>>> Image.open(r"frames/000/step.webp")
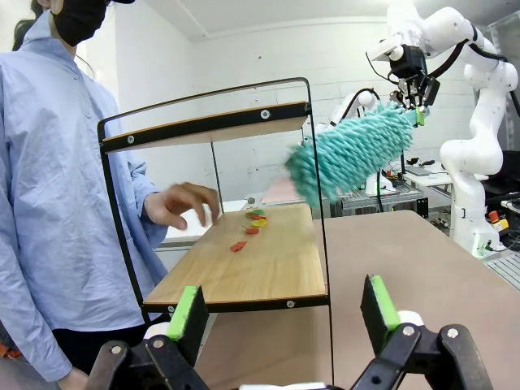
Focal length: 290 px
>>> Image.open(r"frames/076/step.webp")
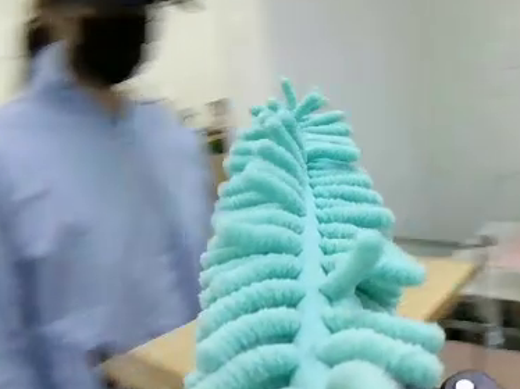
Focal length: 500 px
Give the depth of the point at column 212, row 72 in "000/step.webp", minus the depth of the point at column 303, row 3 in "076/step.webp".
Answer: 113.3 cm
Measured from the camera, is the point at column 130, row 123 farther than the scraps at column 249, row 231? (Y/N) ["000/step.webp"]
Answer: Y
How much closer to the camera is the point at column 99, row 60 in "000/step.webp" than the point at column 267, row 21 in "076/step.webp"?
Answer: 50.3 cm
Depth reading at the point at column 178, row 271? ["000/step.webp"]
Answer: 37.8 cm
